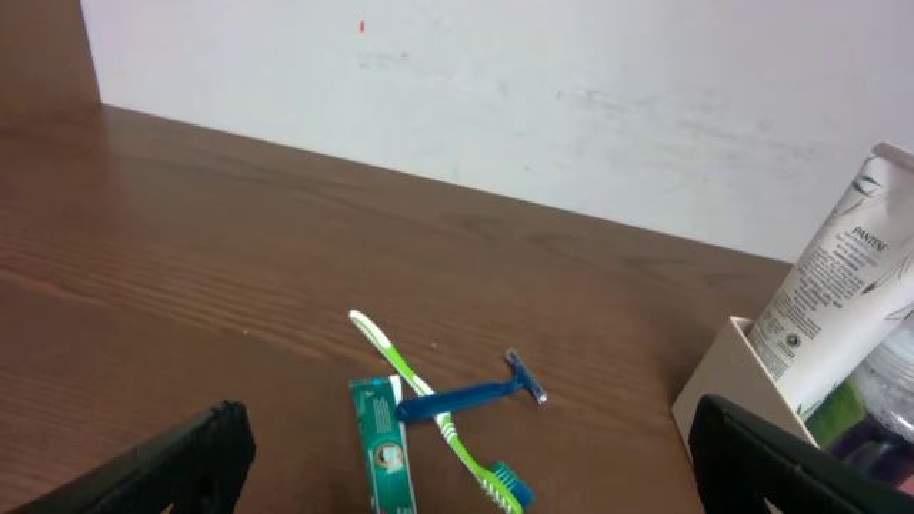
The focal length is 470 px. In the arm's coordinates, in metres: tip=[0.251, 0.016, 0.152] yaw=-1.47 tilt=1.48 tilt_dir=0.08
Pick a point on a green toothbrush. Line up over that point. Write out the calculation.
Green toothbrush: pixel (496, 480)
Where the gripper would land: below the image
Gap right in the image ≈ 0.057 m
Gap up in the image ≈ 0.096 m
Image right, in the arm's axes = (cos(yaw), sin(yaw)) = (cos(-1.47), sin(-1.47)) = (0.101, -0.995)
Image up, in the arm's axes = (-sin(yaw), cos(yaw)) = (0.995, 0.101)
Move = gap right × image right + gap up × image up = 0.057 × (0.101, -0.995) + 0.096 × (0.995, 0.101) = (0.101, -0.047) m
Goal = tip + move = (0.251, 0.016) + (0.101, -0.047) = (0.352, -0.031) m
Distance to move = √(0.101² + (-0.047)²) = 0.111 m
Already lined up (within 0.02 m)? 0.111 ≥ 0.02, so no
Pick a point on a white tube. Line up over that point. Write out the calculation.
White tube: pixel (843, 301)
Where the gripper would land: below the image
Gap right in the image ≈ 0.208 m
Gap up in the image ≈ 0.127 m
Image right, in the arm's axes = (cos(yaw), sin(yaw)) = (cos(-1.47), sin(-1.47)) = (0.101, -0.995)
Image up, in the arm's axes = (-sin(yaw), cos(yaw)) = (0.995, 0.101)
Move = gap right × image right + gap up × image up = 0.208 × (0.101, -0.995) + 0.127 × (0.995, 0.101) = (0.147, -0.194) m
Goal = tip + move = (0.251, 0.016) + (0.147, -0.194) = (0.398, -0.178) m
Distance to move = √(0.147² + (-0.194)²) = 0.243 m
Already lined up (within 0.02 m)? 0.243 ≥ 0.02, so no
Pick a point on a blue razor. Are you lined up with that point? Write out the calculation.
Blue razor: pixel (417, 409)
Where the gripper would land: below the image
Gap right in the image ≈ 0.007 m
Gap up in the image ≈ 0.132 m
Image right, in the arm's axes = (cos(yaw), sin(yaw)) = (cos(-1.47), sin(-1.47)) = (0.101, -0.995)
Image up, in the arm's axes = (-sin(yaw), cos(yaw)) = (0.995, 0.101)
Move = gap right × image right + gap up × image up = 0.007 × (0.101, -0.995) + 0.132 × (0.995, 0.101) = (0.132, 0.006) m
Goal = tip + move = (0.251, 0.016) + (0.132, 0.006) = (0.383, 0.022) m
Distance to move = √(0.132² + 0.006²) = 0.132 m
Lined up (within 0.02 m)? 0.132 ≥ 0.02, so no
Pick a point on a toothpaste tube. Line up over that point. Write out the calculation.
Toothpaste tube: pixel (376, 391)
Where the gripper would land: below the image
Gap right in the image ≈ -0.019 m
Gap up in the image ≈ 0.146 m
Image right, in the arm's axes = (cos(yaw), sin(yaw)) = (cos(-1.47), sin(-1.47)) = (0.101, -0.995)
Image up, in the arm's axes = (-sin(yaw), cos(yaw)) = (0.995, 0.101)
Move = gap right × image right + gap up × image up = -0.019 × (0.101, -0.995) + 0.146 × (0.995, 0.101) = (0.143, 0.034) m
Goal = tip + move = (0.251, 0.016) + (0.143, 0.034) = (0.394, 0.050) m
Distance to move = √(0.143² + 0.034²) = 0.147 m
Already lined up (within 0.02 m)? 0.147 ≥ 0.02, so no
